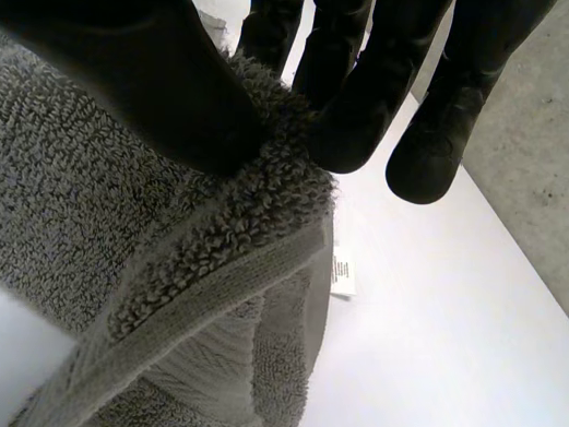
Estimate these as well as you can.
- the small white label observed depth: 0.354 m
